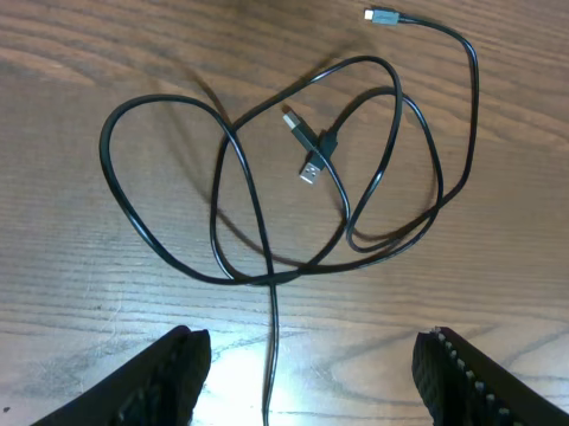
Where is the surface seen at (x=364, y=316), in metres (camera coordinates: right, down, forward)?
(0.071, 0.092, 0.336)

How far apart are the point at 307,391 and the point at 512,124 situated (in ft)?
1.01

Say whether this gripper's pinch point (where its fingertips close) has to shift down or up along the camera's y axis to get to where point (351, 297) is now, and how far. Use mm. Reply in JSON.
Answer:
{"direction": "down", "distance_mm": 40}

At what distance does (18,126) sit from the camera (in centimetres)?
27.1

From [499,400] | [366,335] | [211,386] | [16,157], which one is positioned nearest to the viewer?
[499,400]

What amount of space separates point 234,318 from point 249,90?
7.10 inches

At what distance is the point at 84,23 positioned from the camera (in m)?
0.27

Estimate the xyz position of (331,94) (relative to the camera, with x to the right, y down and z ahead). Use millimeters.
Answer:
(38, -96, 309)

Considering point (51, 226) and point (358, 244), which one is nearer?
point (51, 226)

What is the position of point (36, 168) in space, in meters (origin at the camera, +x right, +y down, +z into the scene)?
(-0.170, -0.031, 0.276)

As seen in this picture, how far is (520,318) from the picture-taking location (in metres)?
0.37

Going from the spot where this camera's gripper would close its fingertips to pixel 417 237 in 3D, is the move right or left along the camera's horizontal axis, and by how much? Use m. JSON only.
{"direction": "right", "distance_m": 0.112}

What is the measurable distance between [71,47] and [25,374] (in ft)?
0.77

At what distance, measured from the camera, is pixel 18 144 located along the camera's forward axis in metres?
0.27

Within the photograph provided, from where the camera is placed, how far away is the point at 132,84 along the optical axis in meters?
0.28

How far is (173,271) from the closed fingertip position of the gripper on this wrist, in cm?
22.5

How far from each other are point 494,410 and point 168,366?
62 millimetres

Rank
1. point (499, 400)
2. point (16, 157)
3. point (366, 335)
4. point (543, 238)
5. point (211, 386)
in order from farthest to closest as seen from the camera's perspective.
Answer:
point (543, 238) → point (366, 335) → point (211, 386) → point (16, 157) → point (499, 400)

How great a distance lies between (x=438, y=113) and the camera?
32.8 cm

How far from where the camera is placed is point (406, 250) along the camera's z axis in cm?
33.7

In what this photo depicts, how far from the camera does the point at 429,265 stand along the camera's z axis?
34.3 cm

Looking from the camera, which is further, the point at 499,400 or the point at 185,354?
the point at 185,354

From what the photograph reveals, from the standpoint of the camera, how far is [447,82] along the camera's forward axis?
32.7 centimetres

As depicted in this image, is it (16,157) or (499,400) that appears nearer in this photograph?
(499,400)

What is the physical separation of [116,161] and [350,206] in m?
0.18

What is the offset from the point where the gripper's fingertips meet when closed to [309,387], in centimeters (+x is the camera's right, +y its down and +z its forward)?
(1.6, 11.8, 23.9)

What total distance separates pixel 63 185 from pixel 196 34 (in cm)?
14.3
